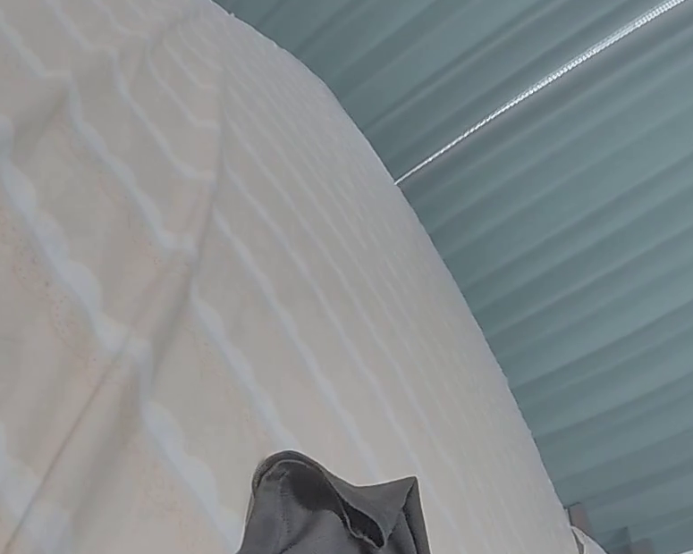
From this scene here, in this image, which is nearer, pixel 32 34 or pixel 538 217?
pixel 32 34

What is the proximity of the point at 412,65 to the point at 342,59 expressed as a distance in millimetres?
227

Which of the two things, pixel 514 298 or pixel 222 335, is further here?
pixel 514 298

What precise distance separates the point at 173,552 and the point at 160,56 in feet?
1.372

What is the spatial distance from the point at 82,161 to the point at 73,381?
0.436 ft

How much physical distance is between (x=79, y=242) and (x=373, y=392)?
0.267 metres

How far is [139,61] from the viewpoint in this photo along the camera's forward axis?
359mm

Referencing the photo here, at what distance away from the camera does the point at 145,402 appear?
0.170 meters

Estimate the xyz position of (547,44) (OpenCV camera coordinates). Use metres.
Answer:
(0.640, -0.719, 1.441)

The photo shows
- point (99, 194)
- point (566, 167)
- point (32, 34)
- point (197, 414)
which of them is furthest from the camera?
point (566, 167)

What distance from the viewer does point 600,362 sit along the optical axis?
153.8 centimetres

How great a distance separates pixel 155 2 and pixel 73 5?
8.05 inches

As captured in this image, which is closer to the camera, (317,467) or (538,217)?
(317,467)

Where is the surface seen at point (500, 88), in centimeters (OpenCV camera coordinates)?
(49.1, -58.8, 149.8)

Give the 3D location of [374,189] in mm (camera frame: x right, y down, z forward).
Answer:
(56, -168, 949)

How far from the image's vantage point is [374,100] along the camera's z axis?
1.597 metres

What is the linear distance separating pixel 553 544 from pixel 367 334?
837 mm

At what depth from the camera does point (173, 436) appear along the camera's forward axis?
0.570 ft

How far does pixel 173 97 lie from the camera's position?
1.211ft

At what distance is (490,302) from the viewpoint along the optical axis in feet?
5.284

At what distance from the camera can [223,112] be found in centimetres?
44.3

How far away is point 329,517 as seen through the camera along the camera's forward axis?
209mm

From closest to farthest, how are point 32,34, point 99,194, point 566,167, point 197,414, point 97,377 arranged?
point 97,377
point 197,414
point 99,194
point 32,34
point 566,167
